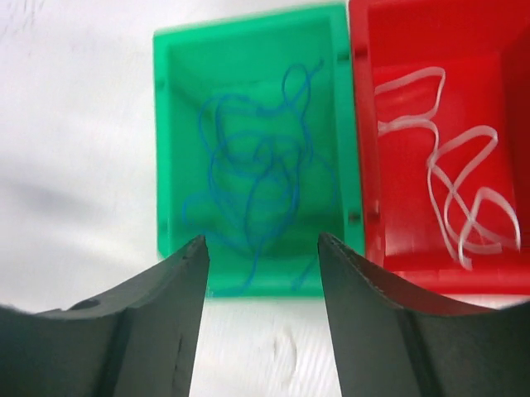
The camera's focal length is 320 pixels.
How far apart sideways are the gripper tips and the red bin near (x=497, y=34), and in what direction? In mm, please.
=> 145 mm right
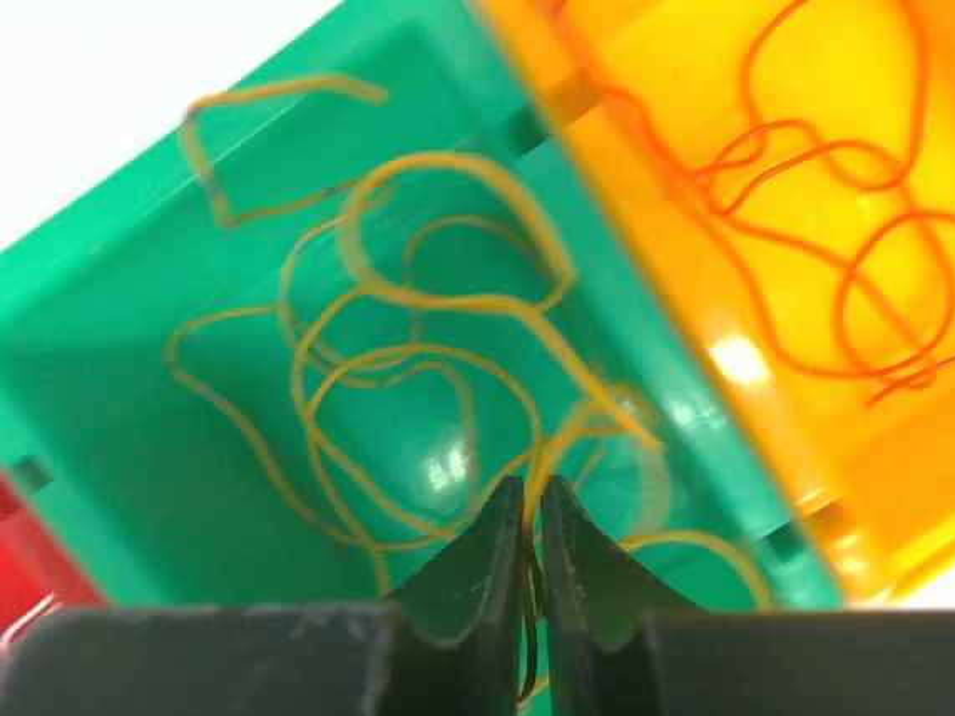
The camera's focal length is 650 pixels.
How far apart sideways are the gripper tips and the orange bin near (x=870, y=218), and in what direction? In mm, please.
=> 94 mm right
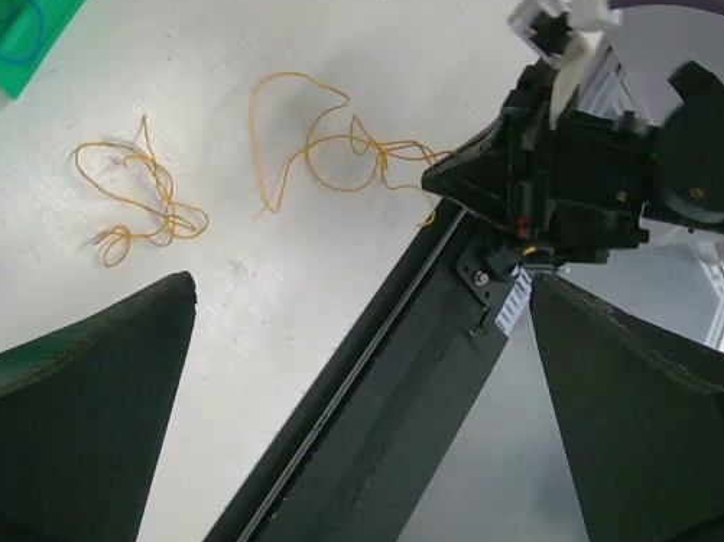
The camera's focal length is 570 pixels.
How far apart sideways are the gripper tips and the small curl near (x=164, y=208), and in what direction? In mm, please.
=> 145 mm left
